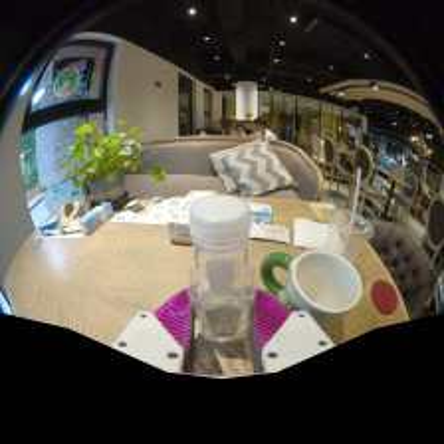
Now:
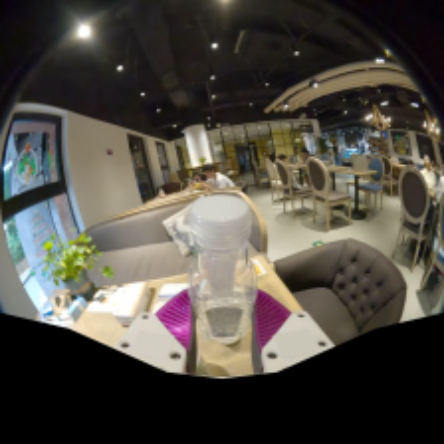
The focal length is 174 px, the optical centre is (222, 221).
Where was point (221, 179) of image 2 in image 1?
[268, 135]
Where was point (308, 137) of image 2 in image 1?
[353, 130]
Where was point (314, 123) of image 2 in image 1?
[363, 120]
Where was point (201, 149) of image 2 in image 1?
[249, 105]
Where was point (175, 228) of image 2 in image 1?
[225, 162]
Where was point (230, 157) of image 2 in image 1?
[275, 121]
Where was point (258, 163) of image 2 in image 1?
[299, 136]
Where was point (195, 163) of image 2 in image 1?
[240, 116]
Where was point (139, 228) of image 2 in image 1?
[182, 156]
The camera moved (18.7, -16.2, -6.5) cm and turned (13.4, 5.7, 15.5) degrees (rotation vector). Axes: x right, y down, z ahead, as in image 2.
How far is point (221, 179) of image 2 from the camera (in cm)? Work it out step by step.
In image 1: (268, 135)
Lens distortion: too large to triangulate
Depth ≈ 266.2 cm
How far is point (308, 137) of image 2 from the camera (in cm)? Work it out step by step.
In image 1: (353, 130)
Lens distortion: too large to triangulate
Depth ≈ 558.3 cm
